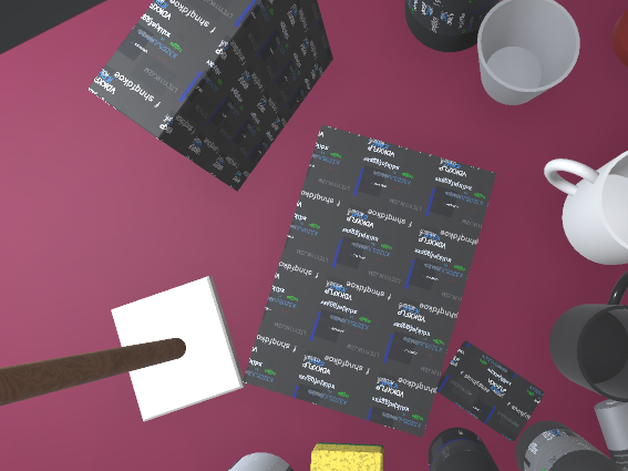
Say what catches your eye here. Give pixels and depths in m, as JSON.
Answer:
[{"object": "book", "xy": [371, 279], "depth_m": 0.574}, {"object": "mug", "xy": [615, 345], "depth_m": 0.563}]

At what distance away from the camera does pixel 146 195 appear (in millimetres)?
639

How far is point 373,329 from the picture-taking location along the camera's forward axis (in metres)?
0.570

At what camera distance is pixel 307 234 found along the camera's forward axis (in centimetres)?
58.6

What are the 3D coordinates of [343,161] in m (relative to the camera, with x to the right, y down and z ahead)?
(0.028, -0.068, 0.588)

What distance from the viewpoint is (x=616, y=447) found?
0.533 meters

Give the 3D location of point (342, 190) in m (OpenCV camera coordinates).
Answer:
(0.026, -0.041, 0.586)

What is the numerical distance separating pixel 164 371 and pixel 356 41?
1.183ft

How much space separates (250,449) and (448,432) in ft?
0.594

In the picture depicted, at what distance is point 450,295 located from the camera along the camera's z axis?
0.564m

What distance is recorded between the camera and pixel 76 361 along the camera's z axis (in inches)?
16.20

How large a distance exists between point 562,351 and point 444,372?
109 millimetres

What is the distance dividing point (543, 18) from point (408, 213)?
0.684ft

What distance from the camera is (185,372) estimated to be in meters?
0.602

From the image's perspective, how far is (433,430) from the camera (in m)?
0.582
